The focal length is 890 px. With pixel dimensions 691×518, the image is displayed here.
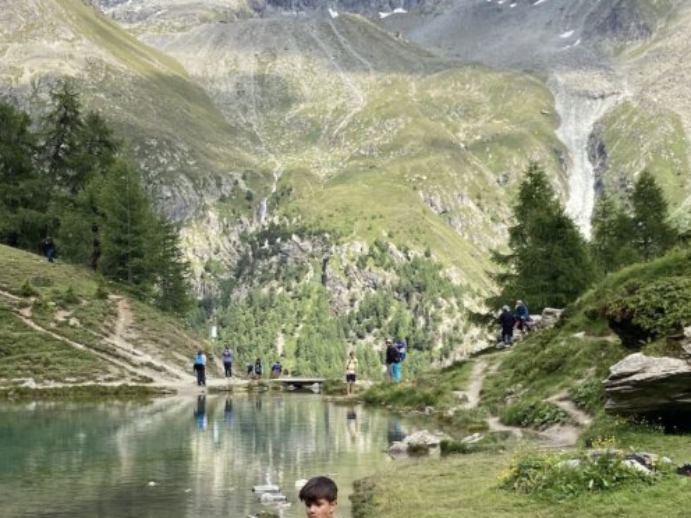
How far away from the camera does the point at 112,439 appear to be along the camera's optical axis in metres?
45.1

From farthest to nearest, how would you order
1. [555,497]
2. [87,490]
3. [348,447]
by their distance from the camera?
[348,447], [87,490], [555,497]

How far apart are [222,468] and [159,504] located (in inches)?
315

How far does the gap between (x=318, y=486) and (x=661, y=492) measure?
51.7 ft

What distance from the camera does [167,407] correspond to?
6518cm

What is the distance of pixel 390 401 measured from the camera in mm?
61381

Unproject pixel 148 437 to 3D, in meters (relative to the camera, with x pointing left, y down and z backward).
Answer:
(10.55, 9.60, -45.94)

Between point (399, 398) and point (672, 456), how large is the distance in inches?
1317

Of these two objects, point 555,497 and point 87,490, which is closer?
point 555,497

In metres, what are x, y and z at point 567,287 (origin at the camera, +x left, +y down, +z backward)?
(-18.99, 2.77, -77.68)

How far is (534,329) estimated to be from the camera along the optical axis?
62.8 metres

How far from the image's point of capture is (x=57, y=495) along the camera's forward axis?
2932cm

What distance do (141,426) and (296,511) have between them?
26770 millimetres

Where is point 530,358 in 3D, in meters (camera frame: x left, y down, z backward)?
(-10.43, 5.82, -50.64)

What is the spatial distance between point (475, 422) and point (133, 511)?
21.1 meters

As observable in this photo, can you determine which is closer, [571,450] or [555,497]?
[555,497]

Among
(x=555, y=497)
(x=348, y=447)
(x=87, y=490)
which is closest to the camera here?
(x=555, y=497)

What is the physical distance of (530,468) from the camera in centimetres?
2577

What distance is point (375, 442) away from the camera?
43.1 meters

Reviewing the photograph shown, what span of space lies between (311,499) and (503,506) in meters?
14.8

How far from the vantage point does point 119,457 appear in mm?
38341

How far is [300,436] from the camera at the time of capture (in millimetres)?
46633
